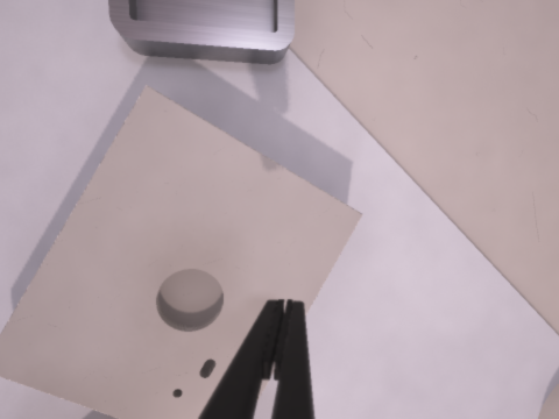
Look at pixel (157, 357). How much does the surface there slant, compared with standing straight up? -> 90°
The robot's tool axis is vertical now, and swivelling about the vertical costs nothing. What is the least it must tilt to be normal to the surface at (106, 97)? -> 0°
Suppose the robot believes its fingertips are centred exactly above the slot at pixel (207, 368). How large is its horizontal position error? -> 2.1 inches
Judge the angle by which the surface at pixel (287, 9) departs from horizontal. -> 0°
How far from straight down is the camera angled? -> 10°
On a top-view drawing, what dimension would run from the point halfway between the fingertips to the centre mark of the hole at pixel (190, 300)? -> 1.5 inches
